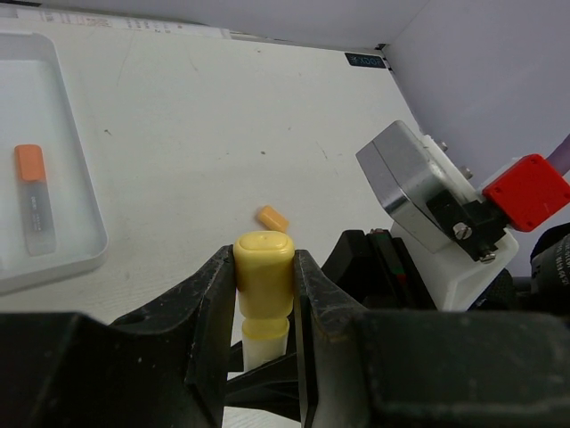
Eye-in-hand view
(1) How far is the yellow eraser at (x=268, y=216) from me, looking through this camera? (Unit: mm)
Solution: 452
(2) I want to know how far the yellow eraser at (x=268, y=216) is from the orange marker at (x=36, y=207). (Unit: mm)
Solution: 252
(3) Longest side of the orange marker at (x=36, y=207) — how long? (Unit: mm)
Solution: 115
